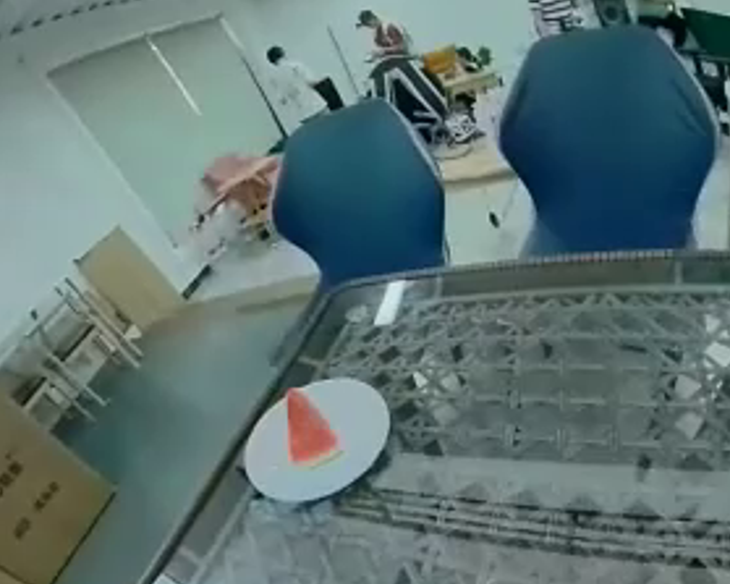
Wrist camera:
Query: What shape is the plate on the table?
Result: It's round.
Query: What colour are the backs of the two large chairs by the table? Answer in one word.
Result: Blue
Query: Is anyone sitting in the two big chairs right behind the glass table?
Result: No, they're empty.
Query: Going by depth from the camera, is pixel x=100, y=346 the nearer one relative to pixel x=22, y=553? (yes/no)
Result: No.
